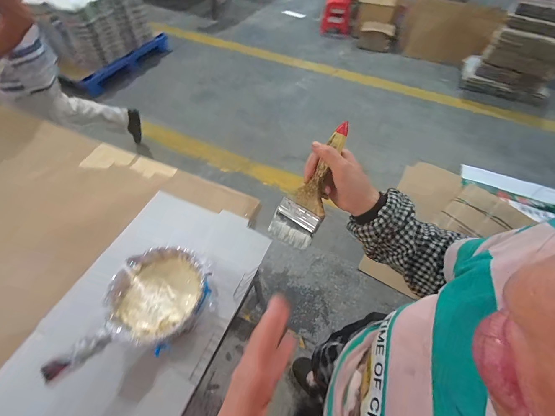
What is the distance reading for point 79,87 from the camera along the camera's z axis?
1.998 meters

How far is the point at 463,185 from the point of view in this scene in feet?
5.198

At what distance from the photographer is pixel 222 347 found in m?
1.155

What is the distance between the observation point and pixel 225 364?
3.676ft

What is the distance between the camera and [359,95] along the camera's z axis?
6.744 ft

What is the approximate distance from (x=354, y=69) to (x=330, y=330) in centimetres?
213.0

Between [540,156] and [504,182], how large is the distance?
0.498 meters

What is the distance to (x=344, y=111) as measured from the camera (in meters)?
2.008

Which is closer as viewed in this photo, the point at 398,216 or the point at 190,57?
the point at 398,216

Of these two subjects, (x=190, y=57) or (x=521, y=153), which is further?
(x=190, y=57)

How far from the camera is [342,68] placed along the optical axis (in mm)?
2359

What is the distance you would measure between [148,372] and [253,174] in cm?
125.1

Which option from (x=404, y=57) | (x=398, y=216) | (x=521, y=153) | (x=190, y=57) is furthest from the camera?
(x=404, y=57)

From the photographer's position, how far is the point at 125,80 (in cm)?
217.4

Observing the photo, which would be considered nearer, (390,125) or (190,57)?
(390,125)

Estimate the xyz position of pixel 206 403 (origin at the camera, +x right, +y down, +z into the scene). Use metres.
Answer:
(-0.270, 0.743, 1.027)

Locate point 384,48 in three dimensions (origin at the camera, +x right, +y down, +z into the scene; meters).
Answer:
(0.965, -1.440, 2.432)

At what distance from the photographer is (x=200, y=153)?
1.756 metres

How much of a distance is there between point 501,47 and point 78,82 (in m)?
3.031

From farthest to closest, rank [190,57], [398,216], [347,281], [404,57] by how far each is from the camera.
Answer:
[404,57], [190,57], [347,281], [398,216]

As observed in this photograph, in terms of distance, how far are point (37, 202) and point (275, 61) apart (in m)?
2.096

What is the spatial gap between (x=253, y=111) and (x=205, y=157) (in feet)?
1.881

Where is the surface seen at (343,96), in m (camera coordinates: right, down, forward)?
(0.516, -0.869, 2.108)
